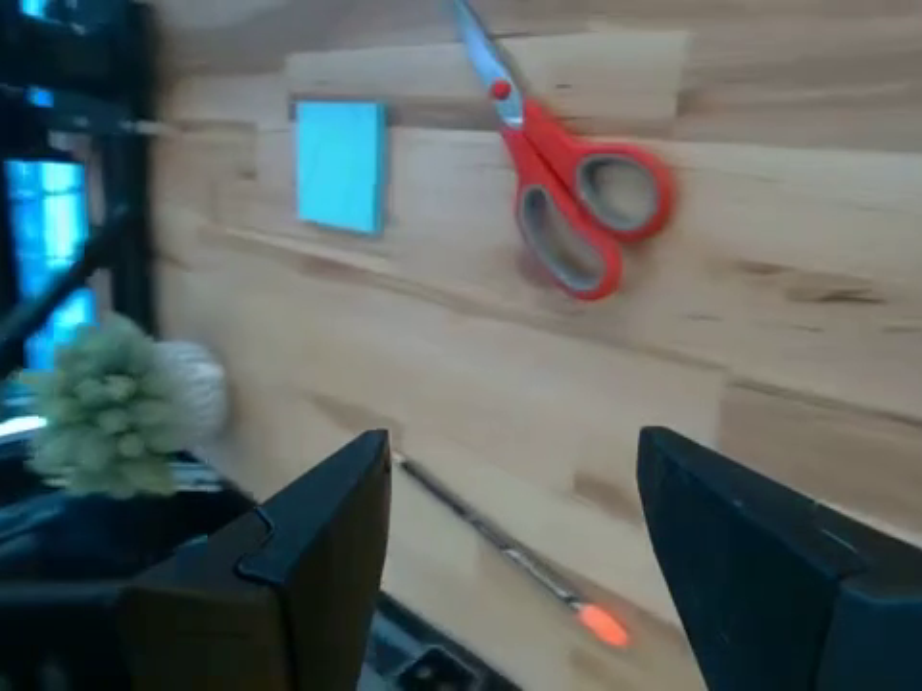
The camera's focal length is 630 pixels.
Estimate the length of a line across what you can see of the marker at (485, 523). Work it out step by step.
True size ~ 16.3 cm
Edges: (410, 458), (625, 644)
Size in the image = sqrt((625 - 410)**2 + (644 - 458)**2) = 284 px
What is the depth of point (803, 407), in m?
0.247
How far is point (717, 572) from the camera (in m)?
0.080
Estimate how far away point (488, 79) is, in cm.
31.5
